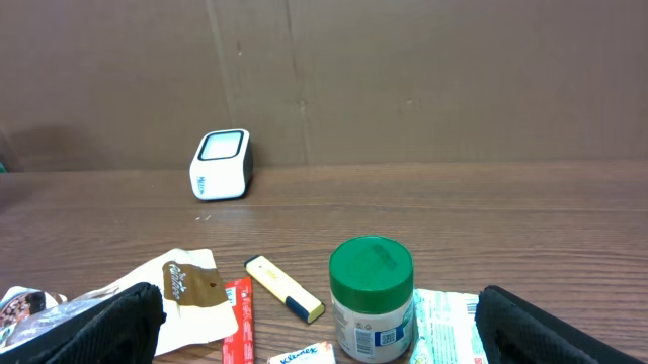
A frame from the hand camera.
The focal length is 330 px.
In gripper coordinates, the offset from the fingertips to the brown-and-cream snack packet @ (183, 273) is 0.149 m left, 0.165 m down and 0.205 m forward.
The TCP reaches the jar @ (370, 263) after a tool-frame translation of 0.037 m right, 0.091 m down and 0.131 m forward.
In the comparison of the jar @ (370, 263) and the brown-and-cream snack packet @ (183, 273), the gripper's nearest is the jar.
